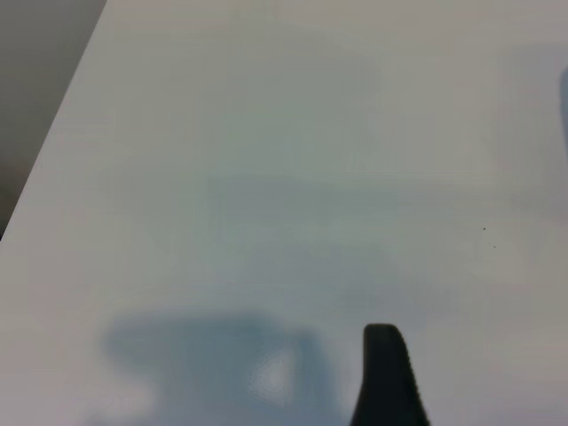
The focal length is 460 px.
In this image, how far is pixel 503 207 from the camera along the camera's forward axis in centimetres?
33.6

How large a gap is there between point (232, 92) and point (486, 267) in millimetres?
243

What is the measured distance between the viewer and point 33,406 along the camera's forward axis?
26.6cm

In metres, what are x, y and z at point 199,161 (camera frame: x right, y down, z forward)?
(-0.070, -0.031, 0.357)

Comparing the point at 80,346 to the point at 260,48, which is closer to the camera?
the point at 80,346

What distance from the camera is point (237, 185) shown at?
13.58 inches

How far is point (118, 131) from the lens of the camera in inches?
14.61

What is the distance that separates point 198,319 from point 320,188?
0.420 ft

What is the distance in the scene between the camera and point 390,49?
1.383 ft

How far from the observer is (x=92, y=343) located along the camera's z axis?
28.4cm

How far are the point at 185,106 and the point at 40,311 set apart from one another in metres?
0.188

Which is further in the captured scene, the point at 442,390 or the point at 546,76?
the point at 546,76

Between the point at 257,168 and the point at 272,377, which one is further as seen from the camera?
the point at 257,168

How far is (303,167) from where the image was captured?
35.4cm

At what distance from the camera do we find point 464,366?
0.908ft

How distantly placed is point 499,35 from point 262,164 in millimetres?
264

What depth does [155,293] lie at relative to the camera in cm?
30.2

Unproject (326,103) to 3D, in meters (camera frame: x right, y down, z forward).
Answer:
(0.031, -0.083, 0.388)

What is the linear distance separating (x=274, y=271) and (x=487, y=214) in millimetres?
160

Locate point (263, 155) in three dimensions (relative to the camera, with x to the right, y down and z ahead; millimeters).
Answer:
(-21, -36, 359)

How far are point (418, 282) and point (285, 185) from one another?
0.118 metres
